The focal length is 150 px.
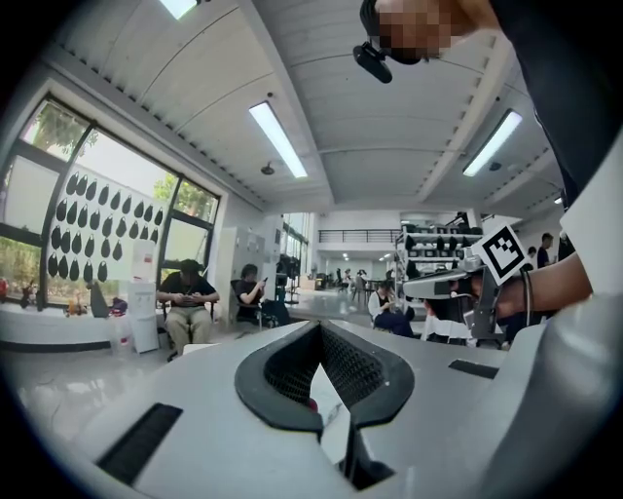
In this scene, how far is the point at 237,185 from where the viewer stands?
272.2 centimetres

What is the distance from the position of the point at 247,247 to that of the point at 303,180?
1706mm

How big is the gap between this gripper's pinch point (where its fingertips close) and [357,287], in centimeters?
424.7

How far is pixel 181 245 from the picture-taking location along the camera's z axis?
6.646ft

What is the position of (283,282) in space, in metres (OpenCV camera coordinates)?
(-1.017, 1.033, 4.395)

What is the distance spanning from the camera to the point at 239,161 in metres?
2.136

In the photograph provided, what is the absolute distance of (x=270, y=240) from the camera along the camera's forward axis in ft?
13.916

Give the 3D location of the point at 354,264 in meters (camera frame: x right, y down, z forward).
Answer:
(1.396, 0.589, 5.293)

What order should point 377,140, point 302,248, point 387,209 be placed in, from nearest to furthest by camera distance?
point 377,140 → point 387,209 → point 302,248

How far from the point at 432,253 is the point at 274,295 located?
11.845 ft

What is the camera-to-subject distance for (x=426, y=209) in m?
2.838

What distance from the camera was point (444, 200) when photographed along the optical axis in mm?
2704

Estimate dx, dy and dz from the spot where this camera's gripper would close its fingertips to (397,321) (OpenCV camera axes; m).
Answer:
(1.079, 0.925, 1.610)

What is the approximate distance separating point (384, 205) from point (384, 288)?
193.3 cm

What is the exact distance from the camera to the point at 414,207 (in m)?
2.917

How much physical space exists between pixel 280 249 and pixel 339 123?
4.022 metres

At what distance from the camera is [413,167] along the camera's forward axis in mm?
2047

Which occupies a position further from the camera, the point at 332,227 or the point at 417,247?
the point at 332,227

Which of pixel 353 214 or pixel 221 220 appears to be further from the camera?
pixel 353 214

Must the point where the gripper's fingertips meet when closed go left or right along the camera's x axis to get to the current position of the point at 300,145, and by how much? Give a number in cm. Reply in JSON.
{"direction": "left", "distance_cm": 24.7}

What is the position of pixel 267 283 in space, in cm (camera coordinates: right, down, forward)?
(-116.7, 81.3, 330.8)

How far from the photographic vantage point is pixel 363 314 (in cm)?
310.1

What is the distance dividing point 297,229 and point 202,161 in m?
3.441

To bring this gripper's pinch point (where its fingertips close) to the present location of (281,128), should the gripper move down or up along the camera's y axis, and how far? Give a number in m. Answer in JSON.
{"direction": "up", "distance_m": 1.305}

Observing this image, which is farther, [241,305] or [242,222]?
[242,222]

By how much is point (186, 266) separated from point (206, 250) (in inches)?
51.47

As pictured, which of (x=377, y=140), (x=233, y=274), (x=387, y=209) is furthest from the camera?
(x=387, y=209)
